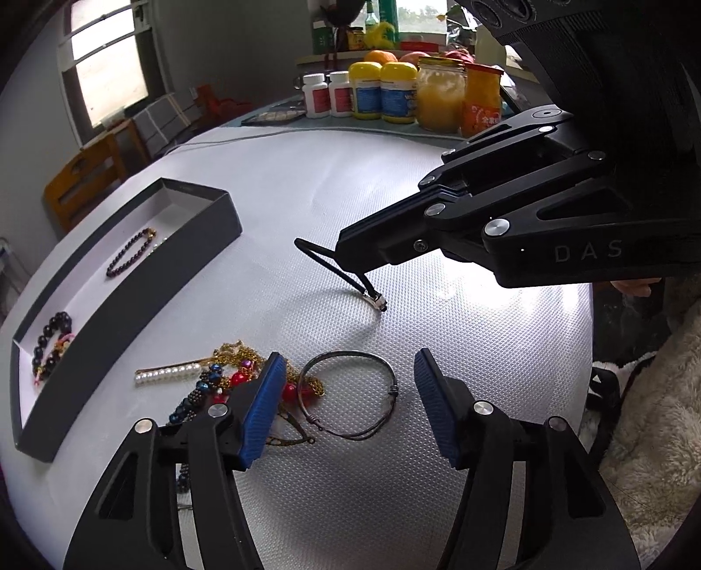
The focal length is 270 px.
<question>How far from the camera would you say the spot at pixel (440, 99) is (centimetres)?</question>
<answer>30.8 centimetres</answer>
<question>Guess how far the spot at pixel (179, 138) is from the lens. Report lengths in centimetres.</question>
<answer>86.9 centimetres</answer>
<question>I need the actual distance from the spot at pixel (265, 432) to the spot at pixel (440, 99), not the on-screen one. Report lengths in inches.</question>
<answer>17.0 inches</answer>
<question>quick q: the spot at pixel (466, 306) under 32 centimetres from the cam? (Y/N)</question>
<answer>Y</answer>
